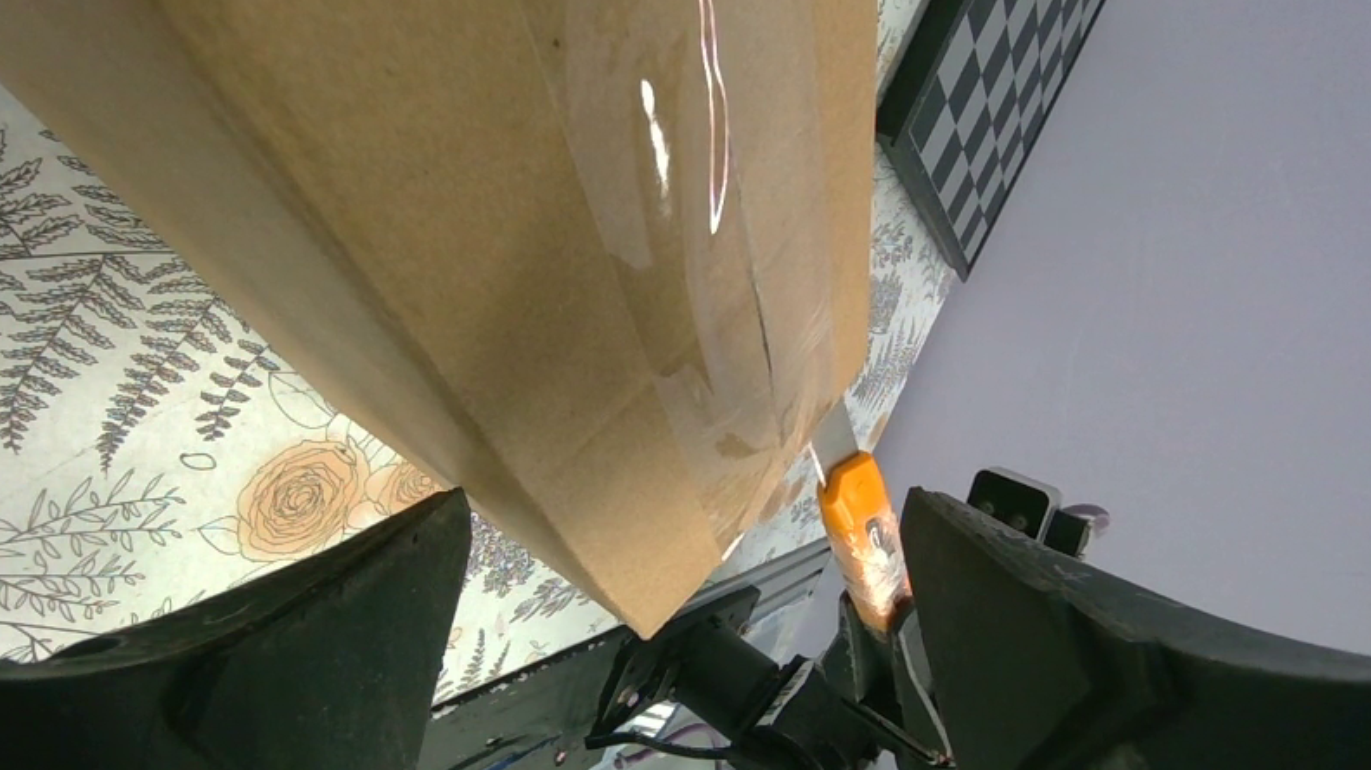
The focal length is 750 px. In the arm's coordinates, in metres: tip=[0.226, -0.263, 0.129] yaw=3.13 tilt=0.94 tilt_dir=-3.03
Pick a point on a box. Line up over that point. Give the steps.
Box: at (511, 189)
Spot straight below the gripper: (683, 499)
Offset right in the image ≈ -0.026 m
Offset up in the image ≈ 0.078 m
Image right, in the arm's axes = (cos(yaw), sin(yaw)) = (cos(3.13), sin(3.13)) = (-1.000, 0.012)
Image up, in the arm's axes = (-sin(yaw), cos(yaw)) = (-0.012, -1.000)
Move = offset right × image right + offset up × image up = -0.026 × (-1.000, 0.012) + 0.078 × (-0.012, -1.000) = (0.025, -0.078) m
Goal = tip + move = (0.226, -0.263) + (0.025, -0.078) = (0.251, -0.341) m
Distance to move = √(0.025² + (-0.078)²) = 0.082 m
Already lined up (within 0.02 m)? 0.082 ≥ 0.02, so no
